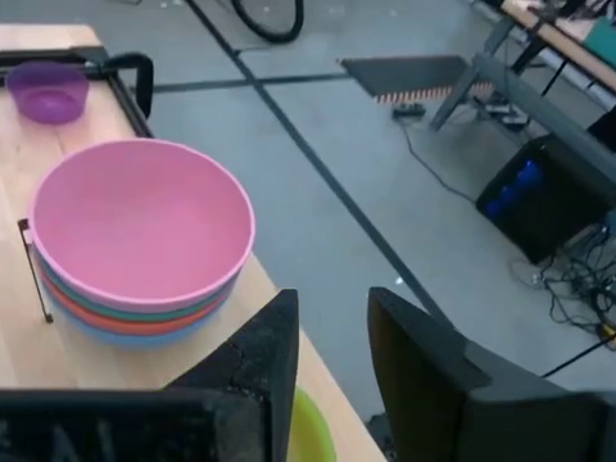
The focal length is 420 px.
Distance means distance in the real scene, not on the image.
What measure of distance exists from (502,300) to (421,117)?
4.590 ft

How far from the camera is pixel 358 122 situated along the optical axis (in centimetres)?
255.6

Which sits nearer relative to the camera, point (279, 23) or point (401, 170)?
point (401, 170)

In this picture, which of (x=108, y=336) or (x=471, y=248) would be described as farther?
(x=471, y=248)

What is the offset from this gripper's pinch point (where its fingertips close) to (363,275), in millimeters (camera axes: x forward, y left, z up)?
(1715, -235, -174)

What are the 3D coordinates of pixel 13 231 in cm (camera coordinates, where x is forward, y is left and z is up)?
(51.7, 38.1, -0.1)

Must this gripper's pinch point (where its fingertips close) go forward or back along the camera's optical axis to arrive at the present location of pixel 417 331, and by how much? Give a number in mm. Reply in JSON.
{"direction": "back", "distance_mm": 31}

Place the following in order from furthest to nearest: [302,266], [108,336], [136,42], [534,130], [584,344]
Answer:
[534,130]
[136,42]
[584,344]
[302,266]
[108,336]

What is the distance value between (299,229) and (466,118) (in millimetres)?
1843

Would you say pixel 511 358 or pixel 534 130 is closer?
pixel 511 358

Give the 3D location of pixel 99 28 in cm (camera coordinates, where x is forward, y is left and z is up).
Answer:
(229.7, 118.5, 114.8)

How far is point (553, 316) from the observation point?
2.06 metres

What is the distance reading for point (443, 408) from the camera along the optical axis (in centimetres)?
6.5

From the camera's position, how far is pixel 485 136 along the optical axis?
2.96 metres

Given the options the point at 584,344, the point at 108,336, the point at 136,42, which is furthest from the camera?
the point at 136,42

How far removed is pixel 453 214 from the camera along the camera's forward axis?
230.0 centimetres

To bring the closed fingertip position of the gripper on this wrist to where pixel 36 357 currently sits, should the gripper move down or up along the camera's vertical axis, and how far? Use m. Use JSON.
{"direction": "down", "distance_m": 0.120}

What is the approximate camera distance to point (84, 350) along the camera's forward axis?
1.065 ft

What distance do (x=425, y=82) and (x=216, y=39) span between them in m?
1.59

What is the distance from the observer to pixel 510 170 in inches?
87.18

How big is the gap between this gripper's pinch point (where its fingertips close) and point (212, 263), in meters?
0.22

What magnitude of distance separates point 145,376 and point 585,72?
2.47 metres

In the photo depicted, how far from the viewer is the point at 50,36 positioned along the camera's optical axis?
759 millimetres

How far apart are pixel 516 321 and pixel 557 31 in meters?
1.45

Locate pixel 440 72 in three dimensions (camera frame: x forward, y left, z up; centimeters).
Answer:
(340.9, -107.3, 128.4)

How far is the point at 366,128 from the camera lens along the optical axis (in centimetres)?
254.3

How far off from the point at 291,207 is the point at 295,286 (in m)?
0.43
